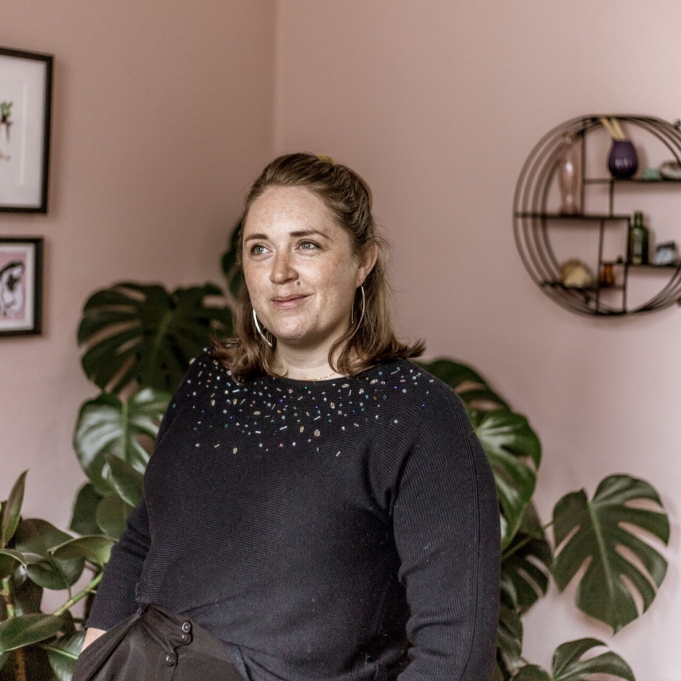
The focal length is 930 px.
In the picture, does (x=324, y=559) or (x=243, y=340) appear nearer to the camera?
(x=324, y=559)

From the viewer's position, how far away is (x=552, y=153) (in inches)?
99.5

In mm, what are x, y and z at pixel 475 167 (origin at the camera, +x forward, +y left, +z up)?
(2721, -394, 505)

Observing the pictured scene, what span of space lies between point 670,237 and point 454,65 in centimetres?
85

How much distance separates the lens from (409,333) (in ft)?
9.60

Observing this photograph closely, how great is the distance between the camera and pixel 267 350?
5.12 ft

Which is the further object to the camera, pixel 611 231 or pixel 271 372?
pixel 611 231

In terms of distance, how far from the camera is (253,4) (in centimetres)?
313

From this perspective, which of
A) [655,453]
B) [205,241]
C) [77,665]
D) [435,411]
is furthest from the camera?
[205,241]

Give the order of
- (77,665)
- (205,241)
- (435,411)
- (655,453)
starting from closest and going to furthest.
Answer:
(435,411), (77,665), (655,453), (205,241)

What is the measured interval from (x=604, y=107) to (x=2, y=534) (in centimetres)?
178

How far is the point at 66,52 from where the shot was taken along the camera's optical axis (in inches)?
101

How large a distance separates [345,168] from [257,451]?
1.53ft

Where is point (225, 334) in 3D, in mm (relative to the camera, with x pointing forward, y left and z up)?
(2795, 345, 19)

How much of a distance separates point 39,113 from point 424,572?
1.77 metres

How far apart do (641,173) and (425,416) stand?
1.35m

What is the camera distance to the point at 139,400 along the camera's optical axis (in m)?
2.45

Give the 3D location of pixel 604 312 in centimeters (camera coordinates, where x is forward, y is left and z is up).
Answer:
(240, -68, 7)

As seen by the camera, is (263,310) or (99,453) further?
(99,453)

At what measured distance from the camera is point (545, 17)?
252 cm

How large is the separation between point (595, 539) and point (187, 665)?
1.20 m

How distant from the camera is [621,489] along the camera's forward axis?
2256mm

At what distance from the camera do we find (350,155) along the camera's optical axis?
10.1 ft
